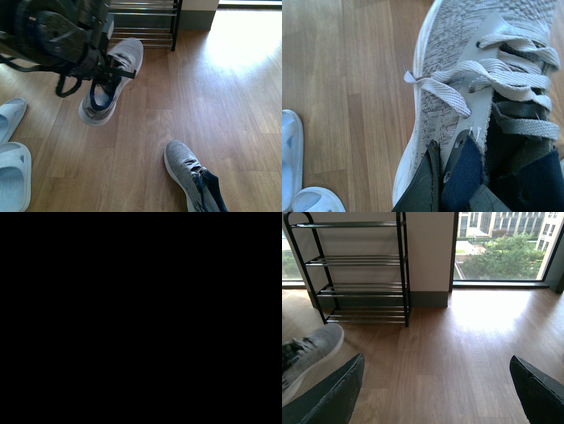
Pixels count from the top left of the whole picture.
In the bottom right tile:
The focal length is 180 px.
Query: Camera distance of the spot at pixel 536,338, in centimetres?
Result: 90.0
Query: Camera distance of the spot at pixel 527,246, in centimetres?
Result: 139.9
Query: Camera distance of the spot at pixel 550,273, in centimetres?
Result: 144.5
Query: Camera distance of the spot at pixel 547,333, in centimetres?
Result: 93.8
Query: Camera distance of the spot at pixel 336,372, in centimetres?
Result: 7.9
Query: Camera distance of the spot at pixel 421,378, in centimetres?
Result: 70.1
